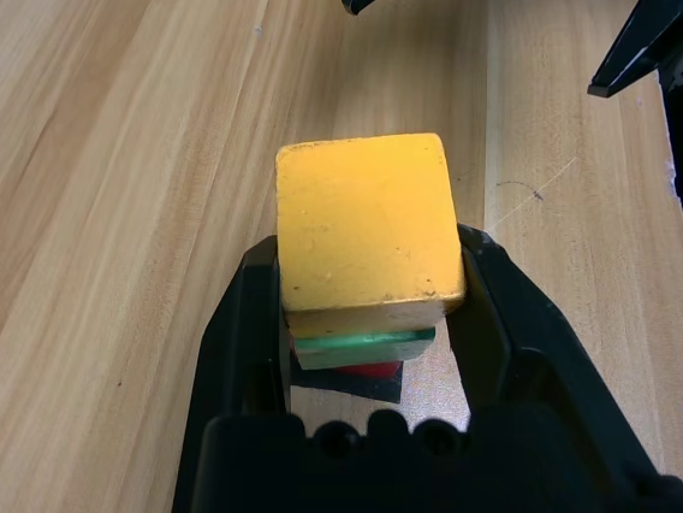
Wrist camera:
**Question:** In this image, is the small matte yellow cube @ (368, 247) narrower than 7.3 cm? Answer in JSON.
**Answer:** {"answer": true}

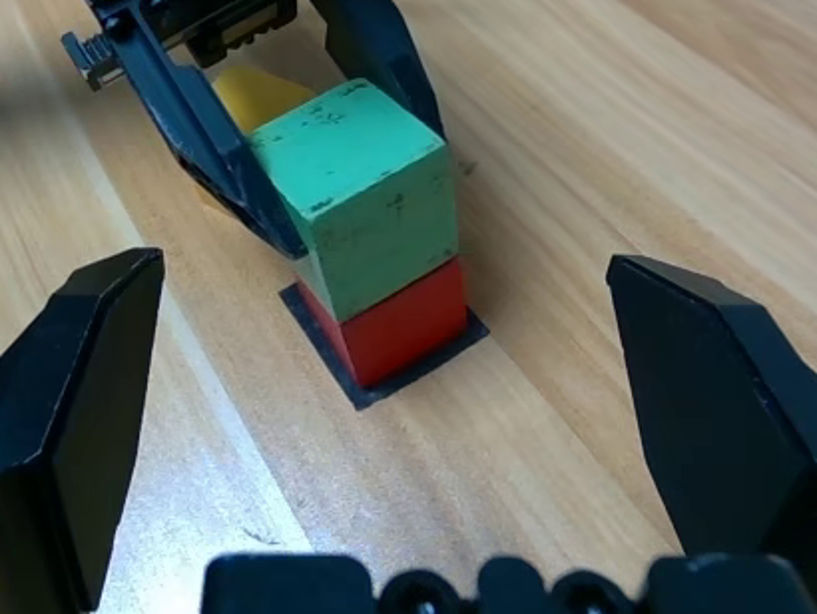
**Question:** In this image, is the matte green cube @ (359, 170) narrower than 7.4 cm? Answer in JSON.
**Answer:** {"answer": true}

